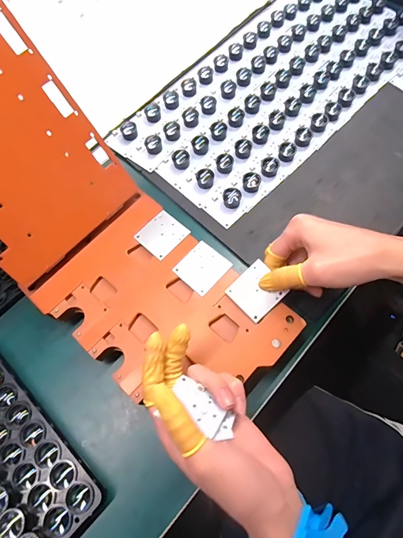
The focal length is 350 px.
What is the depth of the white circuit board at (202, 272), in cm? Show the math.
Edge pixels: (217, 252), (186, 284)
Real size ≈ 4.7 cm
Size in pixels = √((217 - 186)² + (284 - 252)²) = 45 px
Distance = focal length · real size / size in pixels = 350 · 4.7 / 45 = 36.6 cm
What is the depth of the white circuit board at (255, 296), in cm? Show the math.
Edge pixels: (235, 303), (269, 270)
Real size ≈ 4.8 cm
Size in pixels = √((269 - 235)² + (303 - 270)²) = 47 px
Distance = focal length · real size / size in pixels = 350 · 4.8 / 47 = 35.7 cm
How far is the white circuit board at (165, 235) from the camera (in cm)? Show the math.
Edge pixels: (145, 249), (176, 220)
Real size ≈ 4.7 cm
Size in pixels = √((176 - 145)² + (249 - 220)²) = 42 px
Distance = focal length · real size / size in pixels = 350 · 4.7 / 42 = 39.2 cm
